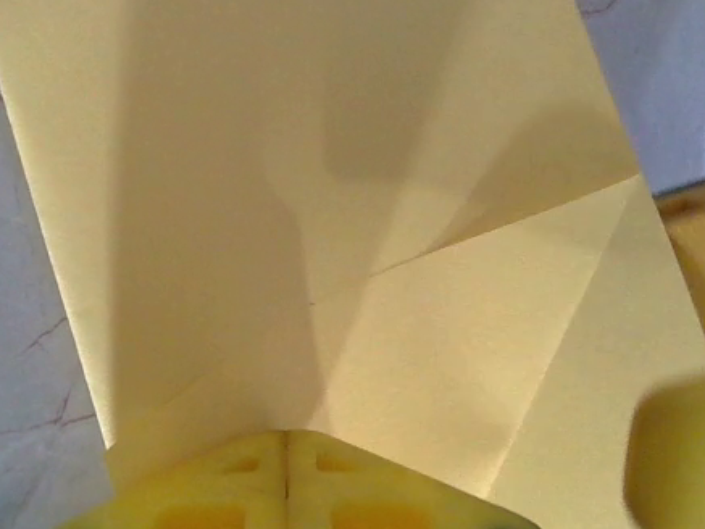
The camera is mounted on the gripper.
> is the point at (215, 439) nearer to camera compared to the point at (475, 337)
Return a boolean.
true
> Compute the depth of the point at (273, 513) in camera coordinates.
6.9 cm
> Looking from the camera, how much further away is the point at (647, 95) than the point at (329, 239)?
5.8 cm
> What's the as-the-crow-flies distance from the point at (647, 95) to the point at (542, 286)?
7.1 cm
